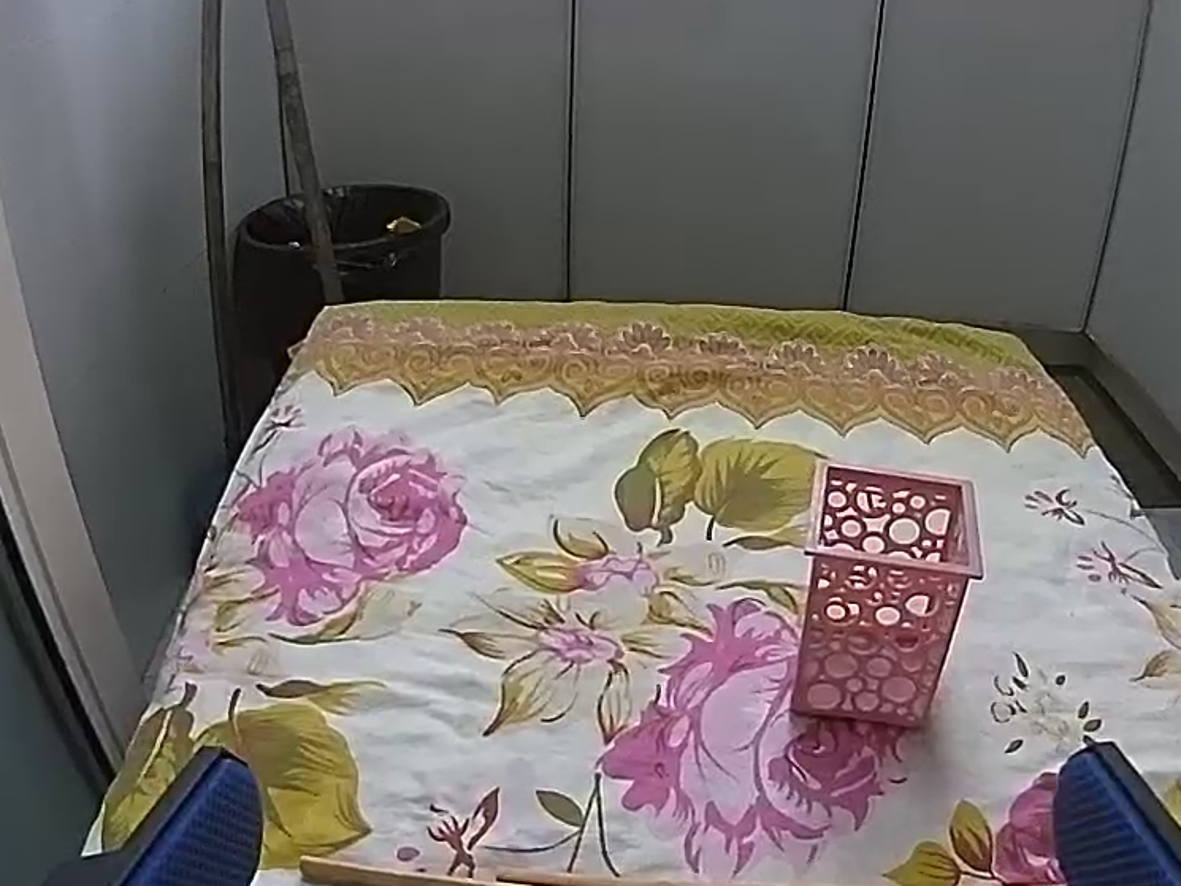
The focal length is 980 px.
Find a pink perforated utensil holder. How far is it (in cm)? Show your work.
Position in the image: (861, 649)
Edges: (877, 721), (905, 474)
Span in pixels = √((905 − 877)² + (721 − 474)²) = 249 px
Actual span ≈ 12.0 cm
Depth = focal length × actual span ÷ span in pixels = 980 × 12.0 ÷ 249 = 47.2 cm
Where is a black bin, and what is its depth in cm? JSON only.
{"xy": [386, 248], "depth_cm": 101.8}
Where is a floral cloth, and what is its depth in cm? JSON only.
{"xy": [490, 626], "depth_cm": 50.3}
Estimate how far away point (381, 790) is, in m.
0.405
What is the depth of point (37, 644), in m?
0.483
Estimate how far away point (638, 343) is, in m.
0.757
